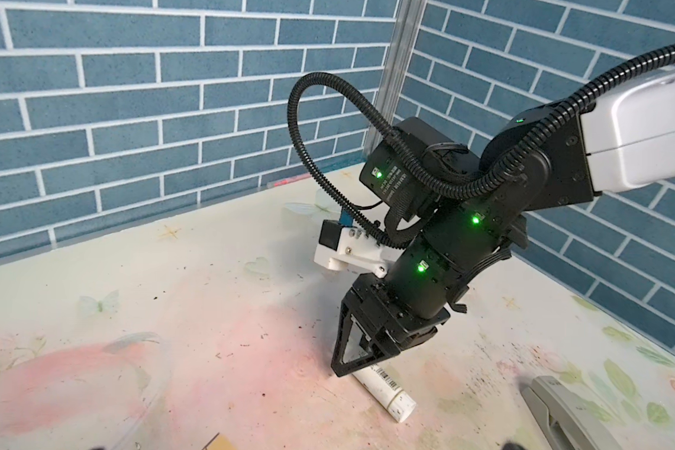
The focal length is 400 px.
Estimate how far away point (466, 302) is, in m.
0.556
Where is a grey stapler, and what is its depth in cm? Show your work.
Location: (571, 422)
Edge pixels: (547, 441), (595, 413)
Apparent span = sqrt((595 - 547)^2 + (441 - 413)^2) = 56 px
True span: about 5.2 cm
Depth = focal length * true span / apparent span = 400 * 5.2 / 56 = 37.1 cm
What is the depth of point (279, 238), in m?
0.597
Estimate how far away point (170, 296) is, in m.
0.476
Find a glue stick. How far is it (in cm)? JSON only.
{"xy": [389, 392], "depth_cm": 40.2}
